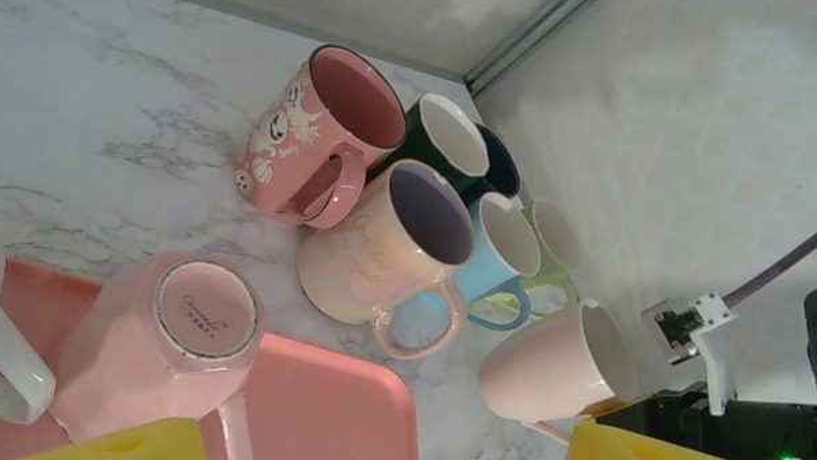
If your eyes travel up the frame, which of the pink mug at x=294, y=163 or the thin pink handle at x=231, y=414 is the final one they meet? the pink mug
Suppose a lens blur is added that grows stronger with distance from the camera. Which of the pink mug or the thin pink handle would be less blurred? the thin pink handle
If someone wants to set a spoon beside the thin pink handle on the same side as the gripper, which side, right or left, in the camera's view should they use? right
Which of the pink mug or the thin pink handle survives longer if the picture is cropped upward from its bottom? the pink mug
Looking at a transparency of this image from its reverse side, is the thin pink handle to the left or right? right
